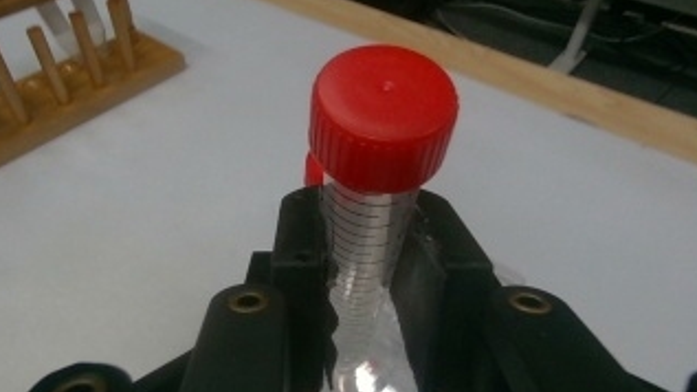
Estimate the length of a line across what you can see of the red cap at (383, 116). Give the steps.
Actual span ≈ 2.2 cm
Endpoints: (383, 47), (383, 192)
Apparent span = 192 − 47 = 145 px
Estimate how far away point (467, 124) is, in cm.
36.3
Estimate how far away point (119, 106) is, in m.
0.372
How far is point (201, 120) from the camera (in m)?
0.363
